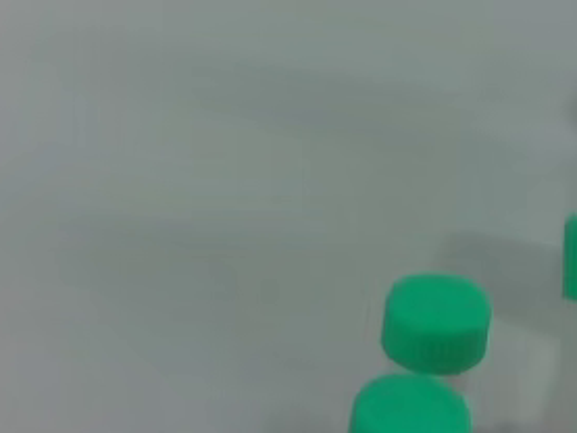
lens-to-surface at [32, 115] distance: 53 cm
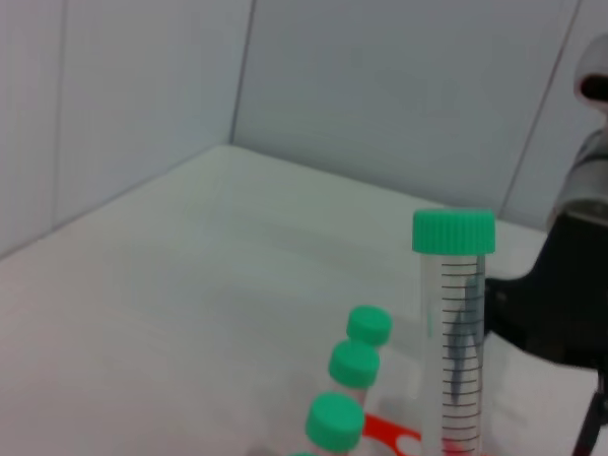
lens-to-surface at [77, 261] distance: 50 cm
